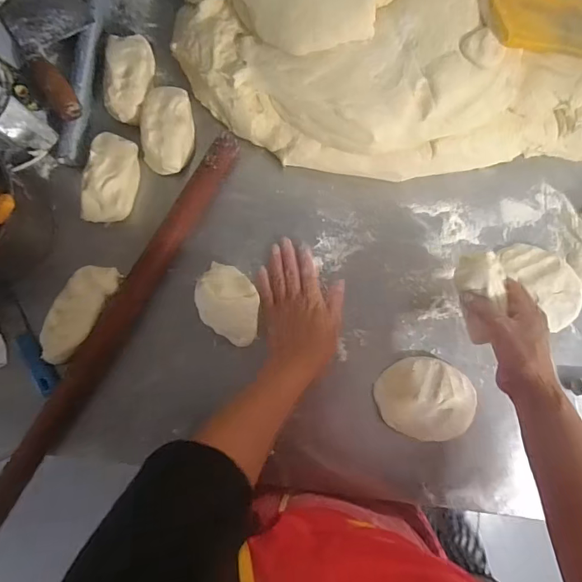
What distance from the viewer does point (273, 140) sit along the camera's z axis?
52.8cm

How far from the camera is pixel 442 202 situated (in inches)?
21.67

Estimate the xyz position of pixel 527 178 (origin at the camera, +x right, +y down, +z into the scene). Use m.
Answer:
(0.326, -0.156, 0.563)

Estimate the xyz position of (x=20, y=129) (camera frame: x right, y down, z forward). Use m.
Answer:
(-0.299, -0.181, 0.485)

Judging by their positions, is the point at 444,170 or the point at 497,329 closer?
the point at 497,329

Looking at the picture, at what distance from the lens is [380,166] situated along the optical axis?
1.705 ft

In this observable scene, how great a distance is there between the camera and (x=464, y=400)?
508 mm

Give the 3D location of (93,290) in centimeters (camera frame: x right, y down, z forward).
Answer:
(-22.2, -0.3, 49.5)

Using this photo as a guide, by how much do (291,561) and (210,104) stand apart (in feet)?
1.608

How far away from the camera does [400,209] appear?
54.8cm

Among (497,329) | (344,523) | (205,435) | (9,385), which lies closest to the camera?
(344,523)

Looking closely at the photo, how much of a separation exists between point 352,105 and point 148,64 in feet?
0.869

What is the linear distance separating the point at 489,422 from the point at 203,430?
1.175 ft

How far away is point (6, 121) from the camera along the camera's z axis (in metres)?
0.470

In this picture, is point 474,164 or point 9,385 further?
point 9,385

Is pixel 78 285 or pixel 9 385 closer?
pixel 78 285

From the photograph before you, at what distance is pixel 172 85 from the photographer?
1.827 feet

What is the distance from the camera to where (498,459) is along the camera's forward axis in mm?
525

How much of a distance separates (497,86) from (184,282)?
43.3 centimetres

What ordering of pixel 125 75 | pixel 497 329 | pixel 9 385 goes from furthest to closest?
pixel 9 385, pixel 125 75, pixel 497 329

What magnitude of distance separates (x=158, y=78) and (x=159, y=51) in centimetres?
3.5

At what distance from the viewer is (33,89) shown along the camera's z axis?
521mm

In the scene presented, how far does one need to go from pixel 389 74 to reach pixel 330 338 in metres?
0.307
